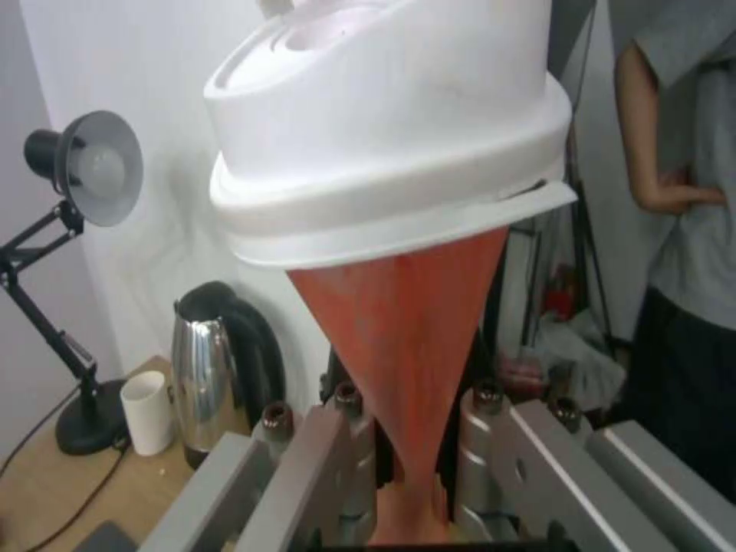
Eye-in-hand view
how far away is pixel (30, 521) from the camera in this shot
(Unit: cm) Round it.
58
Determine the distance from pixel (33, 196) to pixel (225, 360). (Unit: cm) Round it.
71
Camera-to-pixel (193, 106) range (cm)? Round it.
62
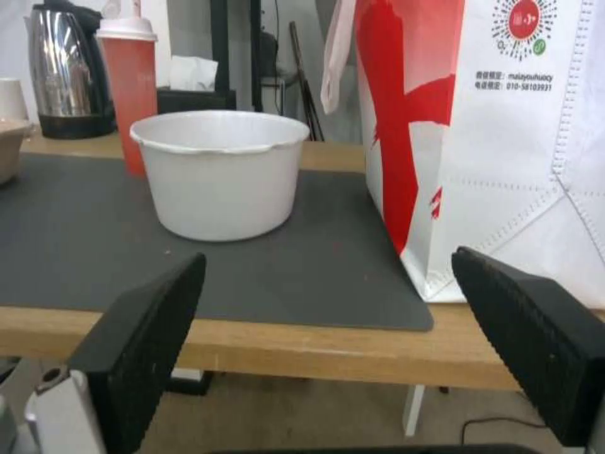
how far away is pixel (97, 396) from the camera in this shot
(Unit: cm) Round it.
7
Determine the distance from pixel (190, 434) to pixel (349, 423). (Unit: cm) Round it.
61
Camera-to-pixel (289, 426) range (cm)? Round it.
119
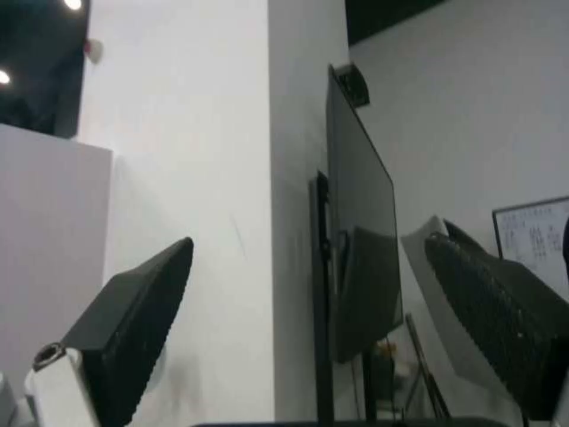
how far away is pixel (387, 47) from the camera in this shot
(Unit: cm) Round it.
312
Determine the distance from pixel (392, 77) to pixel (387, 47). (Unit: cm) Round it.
28
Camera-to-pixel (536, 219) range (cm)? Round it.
204
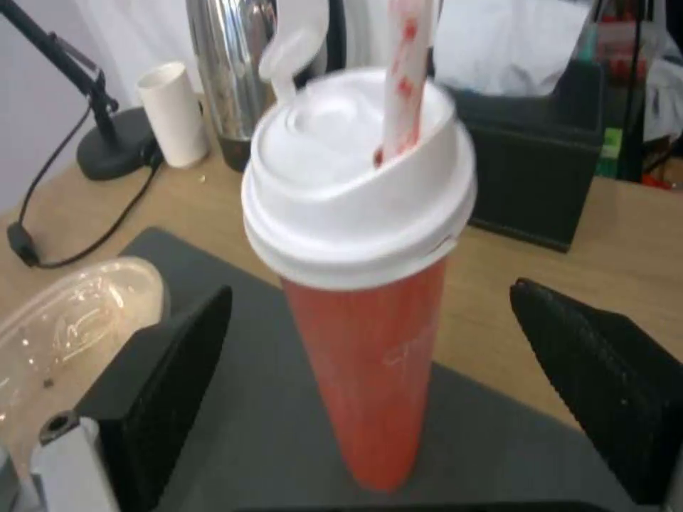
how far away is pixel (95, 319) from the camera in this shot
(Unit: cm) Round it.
30
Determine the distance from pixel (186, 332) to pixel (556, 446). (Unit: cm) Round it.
25
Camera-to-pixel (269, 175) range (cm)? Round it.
12
